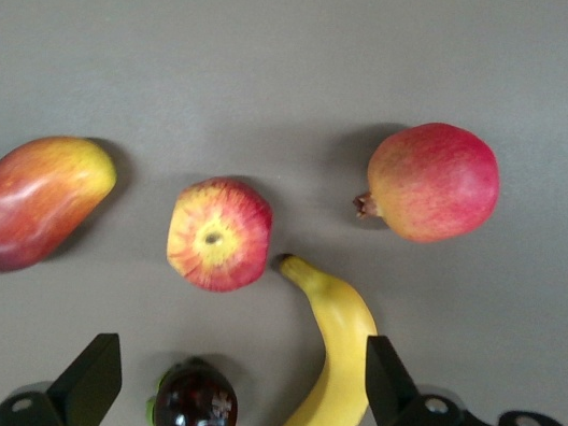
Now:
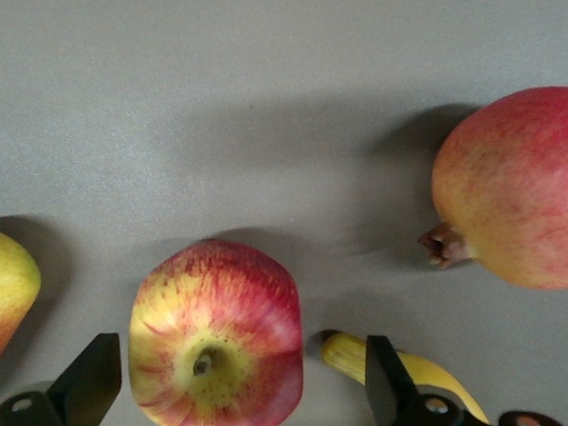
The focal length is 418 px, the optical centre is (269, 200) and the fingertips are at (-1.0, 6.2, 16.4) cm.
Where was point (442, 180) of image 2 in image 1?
[371, 165]
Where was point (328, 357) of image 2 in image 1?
[284, 268]
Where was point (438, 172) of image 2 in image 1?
[370, 160]
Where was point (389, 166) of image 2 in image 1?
[346, 154]
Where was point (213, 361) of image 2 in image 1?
[217, 239]
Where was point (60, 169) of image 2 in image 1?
[137, 114]
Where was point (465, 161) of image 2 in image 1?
[383, 156]
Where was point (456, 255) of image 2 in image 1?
[370, 211]
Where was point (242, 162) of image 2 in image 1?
[254, 133]
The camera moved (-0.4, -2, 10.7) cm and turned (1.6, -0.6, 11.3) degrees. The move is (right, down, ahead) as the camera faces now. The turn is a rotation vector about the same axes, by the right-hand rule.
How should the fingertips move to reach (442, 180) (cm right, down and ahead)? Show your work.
In image 1: (371, 165)
Lens distortion: small
Without the rotation = (371, 165) rotated by (-1.6, 0.6, -11.3) degrees = (368, 157)
Disparity in x = 368 - 442 = -74 px
Pixels from centre = 368 - 269 = 99 px
Depth = (focal length * move right - pixels from centre * move ahead) / disparity = (418 * (-0.4) - 99 * 10.7) / (-74) = (-167.2 - 1059.3) / (-74) = -1226.5 / (-74) = 16.6 cm
Right of the camera = (x - centre x) * depth / focal length = (442 - 269) * 16.6 / 418 = 6.9 cm
Down from the camera = (y - centre y) * depth / focal length = (180 - 200) * 16.6 / 418 = -0.8 cm
Offset = (right, down, depth) - fingertips = (6.9, -0.8, 16.6) - (-1.0, 6.2, 16.4) = (7.9, -7.0, 0.2) cm
Between the fingers? no
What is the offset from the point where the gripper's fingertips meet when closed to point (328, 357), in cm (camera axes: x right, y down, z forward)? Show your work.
In image 1: (284, 268)
Lens distortion: small
Without the rotation = (284, 268) rotated by (-1.6, 0.6, -11.3) degrees = (303, 275)
Disparity in y = 275 - 357 = -82 px
Pixels from centre = 275 - 200 = 75 px
Depth = (focal length * move down - pixels from centre * move ahead) / disparity = (418 * (-2) - 75 * 10.7) / (-82) = (-836 - 802.5) / (-82) = -1638.5 / (-82) = 20.0 cm
Right of the camera = (x - centre x) * depth / focal length = (328 - 269) * 20.0 / 418 = 2.8 cm
Down from the camera = (y - centre y) * depth / focal length = (357 - 200) * 20.0 / 418 = 7.5 cm
Offset = (right, down, depth) - fingertips = (2.8, 7.5, 20.0) - (-1.0, 6.2, 16.4) = (3.8, 1.3, 3.6) cm
Between the fingers? no
